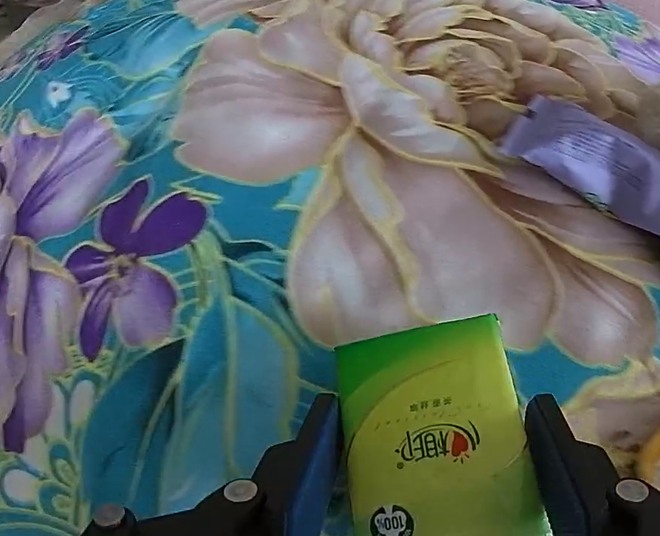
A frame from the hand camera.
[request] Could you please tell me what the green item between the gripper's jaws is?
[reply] It looks like a pack of tissues.
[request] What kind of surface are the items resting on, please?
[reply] A colourful floral-patterned fabric.
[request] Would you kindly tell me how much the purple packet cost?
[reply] Sorry, I can't tell its price.
[request] Point (605, 527) and the floral blanket @ (137, 225): which is further from the camera? Answer in JSON.
[reply] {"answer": "floral blanket @ (137, 225)"}
[request] camera distance: the purple packet @ (610, 166) less than the green tissue pack @ (436, 446)? Answer in JSON.
[reply] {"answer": false}
